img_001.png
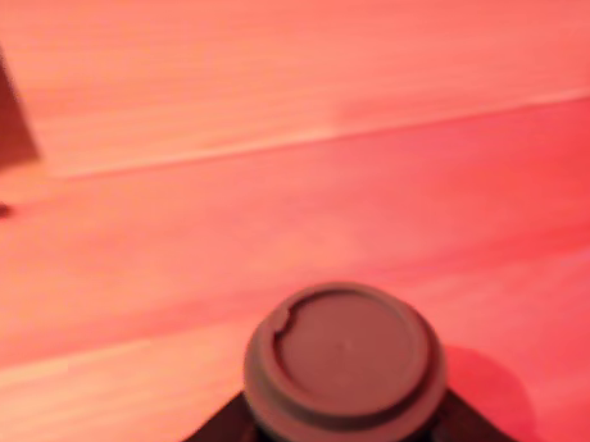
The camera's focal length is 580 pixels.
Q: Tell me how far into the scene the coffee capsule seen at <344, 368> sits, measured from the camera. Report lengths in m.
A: 0.092 metres.
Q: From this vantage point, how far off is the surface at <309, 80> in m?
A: 0.208 metres.
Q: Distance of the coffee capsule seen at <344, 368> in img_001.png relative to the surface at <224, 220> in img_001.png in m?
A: 0.105 metres.
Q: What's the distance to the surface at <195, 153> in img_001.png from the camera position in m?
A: 0.216 metres.
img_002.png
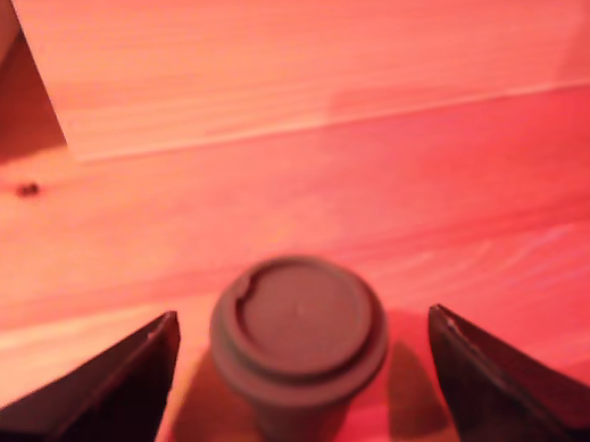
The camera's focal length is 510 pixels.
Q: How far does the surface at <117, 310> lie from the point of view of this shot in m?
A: 0.154 metres.
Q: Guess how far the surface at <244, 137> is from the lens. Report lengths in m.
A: 0.219 metres.
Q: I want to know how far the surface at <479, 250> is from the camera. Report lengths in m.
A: 0.169 metres.
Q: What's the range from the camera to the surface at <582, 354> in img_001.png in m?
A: 0.144 metres.
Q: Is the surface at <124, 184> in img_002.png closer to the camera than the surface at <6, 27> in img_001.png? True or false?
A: False.
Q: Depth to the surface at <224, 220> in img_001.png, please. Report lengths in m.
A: 0.189 metres.
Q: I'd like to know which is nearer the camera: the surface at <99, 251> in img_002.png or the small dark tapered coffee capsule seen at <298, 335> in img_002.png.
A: The small dark tapered coffee capsule seen at <298, 335> in img_002.png.
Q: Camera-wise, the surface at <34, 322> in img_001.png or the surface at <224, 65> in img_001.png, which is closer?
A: The surface at <34, 322> in img_001.png.
